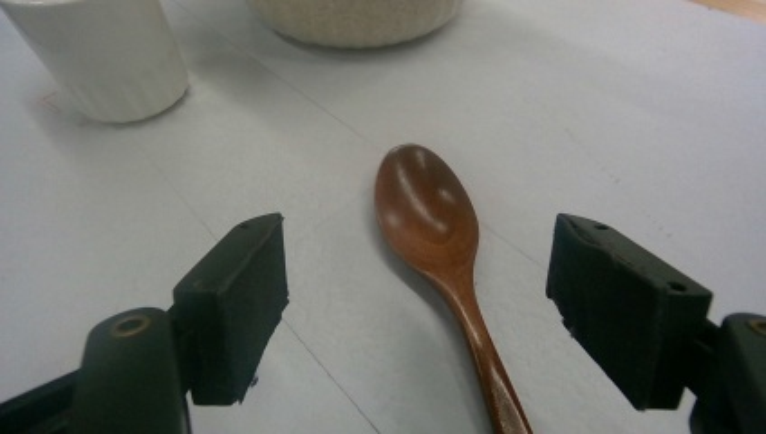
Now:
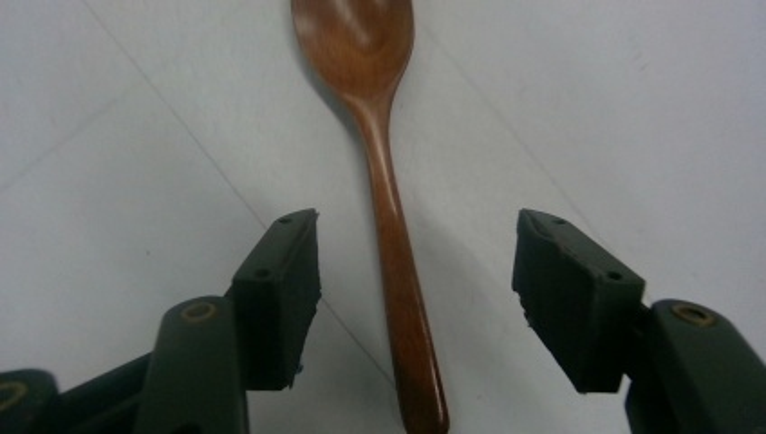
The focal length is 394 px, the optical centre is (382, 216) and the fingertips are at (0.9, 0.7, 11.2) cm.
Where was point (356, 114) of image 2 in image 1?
[440, 289]
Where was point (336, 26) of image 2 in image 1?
[413, 223]
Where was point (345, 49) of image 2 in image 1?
[421, 240]
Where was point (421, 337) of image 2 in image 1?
out of view
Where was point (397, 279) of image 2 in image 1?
out of view
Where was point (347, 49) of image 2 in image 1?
[423, 240]
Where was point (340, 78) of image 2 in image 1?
[422, 261]
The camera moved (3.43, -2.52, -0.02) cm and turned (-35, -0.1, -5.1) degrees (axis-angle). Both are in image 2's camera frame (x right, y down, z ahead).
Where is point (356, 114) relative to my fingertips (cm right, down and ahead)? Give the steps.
Match in image 1: (440, 289)
Lens distortion: small
Corrected for the turn = (440, 289) rotated by (35, 0.1, 5.1) degrees = (450, 42)
Disparity in x = 450 - 356 = 94 px
Pixels from centre = 450 - 382 = 68 px
Depth = (focal length · move right - pixels from centre · move ahead) / disparity = (394 · 3.43 - 68 · (-0.02)) / 94 = (1351.42 - (-1.36)) / 94 = 1352.78 / 94 = 14.4 cm
Right of the camera = (x - centre x) · depth / focal length = (356 - 382) · 14.4 / 394 = -1.0 cm
Down from the camera = (y - centre y) · depth / focal length = (114 - 216) · 14.4 / 394 = -3.7 cm
Offset = (right, down, depth) - fingertips = (-1.0, -3.7, 14.4) - (0.9, 0.7, 11.2) = (-1.9, -4.4, 3.2) cm
Between the fingers? no
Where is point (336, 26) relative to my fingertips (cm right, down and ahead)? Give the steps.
Match in image 1: (413, 223)
Lens distortion: small
Corrected for the turn = (413, 223) rotated by (35, 0.1, 5.1) degrees = (432, -45)
Disparity in x = 432 - 336 = 96 px
Pixels from centre = 432 - 382 = 50 px
Depth = (focal length · move right - pixels from centre · move ahead) / disparity = (394 · 3.43 - 50 · (-0.02)) / 96 = (1351.42 - (-1)) / 96 = 1352.42 / 96 = 14.1 cm
Right of the camera = (x - centre x) · depth / focal length = (336 - 382) · 14.1 / 394 = -1.6 cm
Down from the camera = (y - centre y) · depth / focal length = (26 - 216) · 14.1 / 394 = -6.8 cm
Offset = (right, down, depth) - fingertips = (-1.6, -6.8, 14.1) - (0.9, 0.7, 11.2) = (-2.5, -7.5, 2.9) cm
Between the fingers? no
